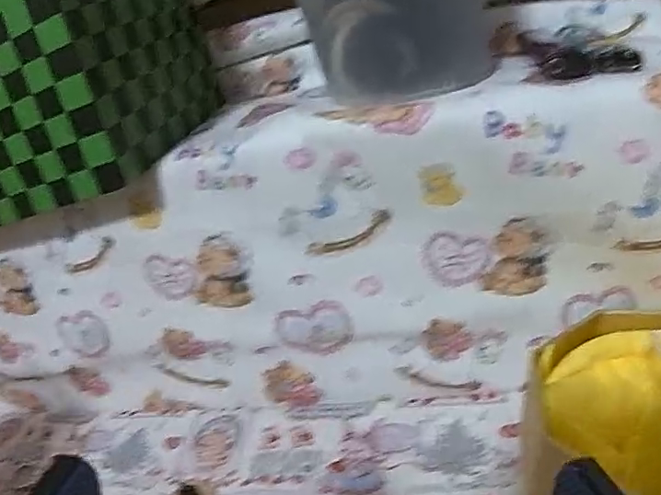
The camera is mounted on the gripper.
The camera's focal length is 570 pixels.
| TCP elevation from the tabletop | 0.089 m. |
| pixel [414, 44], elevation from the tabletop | 0.162 m. |
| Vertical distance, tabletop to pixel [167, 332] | 0.055 m. |
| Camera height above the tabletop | 0.181 m. |
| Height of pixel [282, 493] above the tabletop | 0.000 m. |
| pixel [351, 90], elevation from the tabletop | 0.147 m. |
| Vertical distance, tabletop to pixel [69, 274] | 0.096 m. |
